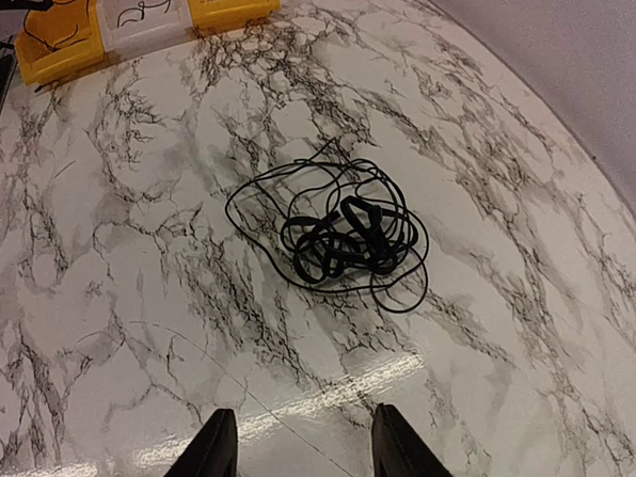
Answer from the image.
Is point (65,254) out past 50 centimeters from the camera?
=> no
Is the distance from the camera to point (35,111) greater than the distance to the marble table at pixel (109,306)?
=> yes
